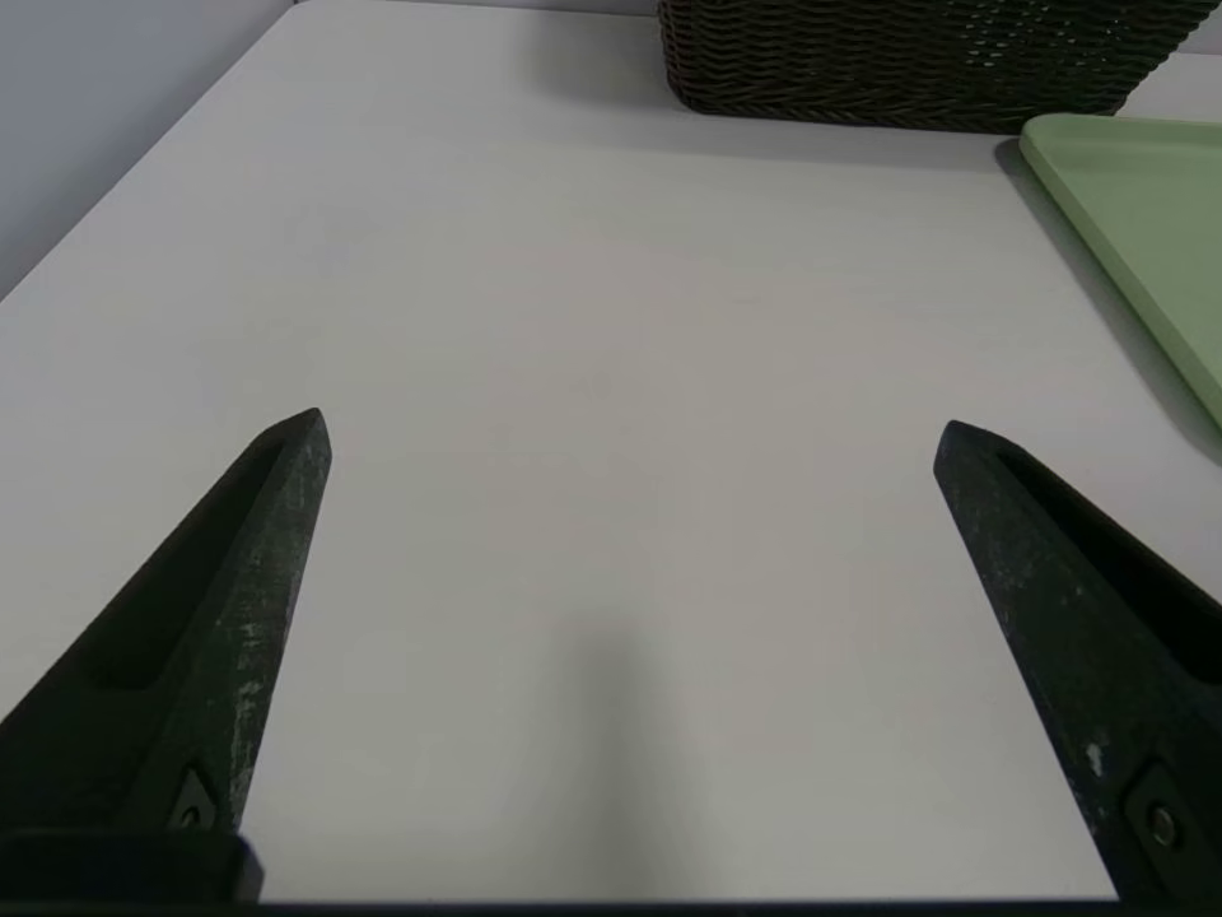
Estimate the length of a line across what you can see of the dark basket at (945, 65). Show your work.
Physical span ≈ 23.8 cm
Opposite edges: (667, 66), (1155, 66)
Span in pixels = 1155 - 667 = 488 px
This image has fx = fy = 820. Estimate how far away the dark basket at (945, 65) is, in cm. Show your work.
Distance from the camera = focal length · physical span / span in pixels = 820 · 23.8 / 488 = 40.0 cm
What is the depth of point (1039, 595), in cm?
9.8
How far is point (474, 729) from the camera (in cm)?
18.7
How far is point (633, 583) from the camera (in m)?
0.217
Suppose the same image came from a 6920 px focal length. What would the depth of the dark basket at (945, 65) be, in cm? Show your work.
Distance from the camera = focal length · physical span / span in pixels = 6920 · 23.8 / 488 = 337.5 cm
